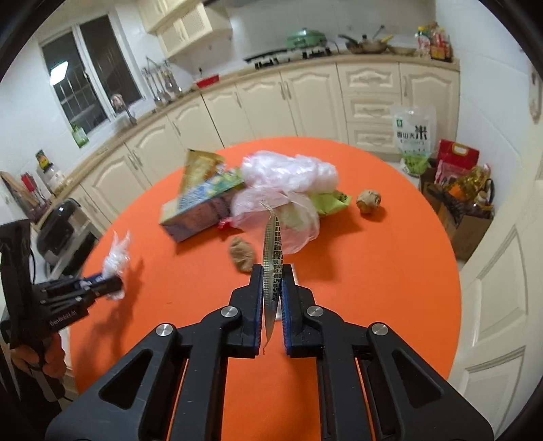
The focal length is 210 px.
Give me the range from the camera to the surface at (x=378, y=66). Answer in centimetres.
Roughly 87.0 cm from the viewpoint.
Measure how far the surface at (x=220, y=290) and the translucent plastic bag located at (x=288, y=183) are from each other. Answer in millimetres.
Approximately 114 mm.
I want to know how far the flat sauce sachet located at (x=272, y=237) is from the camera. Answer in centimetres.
It's roughly 10.6 cm from the lens.
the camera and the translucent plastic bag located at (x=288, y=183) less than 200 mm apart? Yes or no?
Yes.
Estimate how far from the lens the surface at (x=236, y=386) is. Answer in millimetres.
113 mm.
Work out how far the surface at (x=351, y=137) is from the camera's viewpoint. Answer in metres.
The surface at (x=351, y=137) sits about 1.331 m away.
